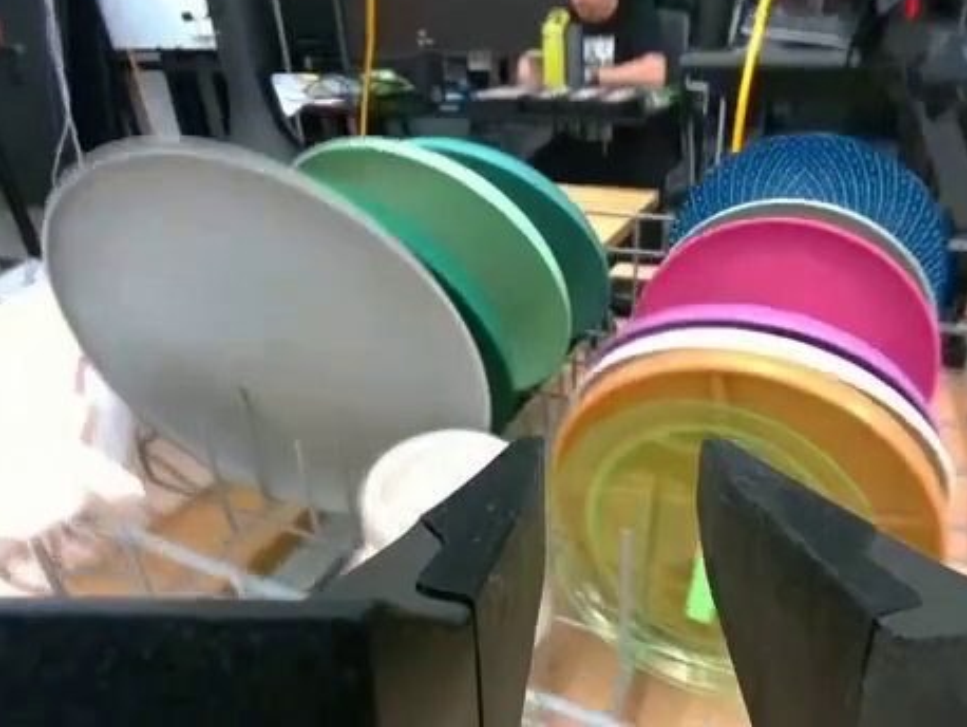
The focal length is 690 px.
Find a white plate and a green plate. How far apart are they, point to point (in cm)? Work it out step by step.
White plate: pixel (269, 326), depth ≈ 38.6 cm
Green plate: pixel (442, 210), depth ≈ 44.7 cm
Offset across the image ≈ 11.9 cm
Depth offset = 44.7 - 38.6 = 6.1 cm
Distance = √(offset across the image² + depth offset²) = √(11.9² + 6.1²) = 13.4 cm
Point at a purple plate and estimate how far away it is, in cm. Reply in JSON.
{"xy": [691, 315], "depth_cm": 33.3}
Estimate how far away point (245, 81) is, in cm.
189.6
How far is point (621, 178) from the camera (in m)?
2.510
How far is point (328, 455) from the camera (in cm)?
45.2
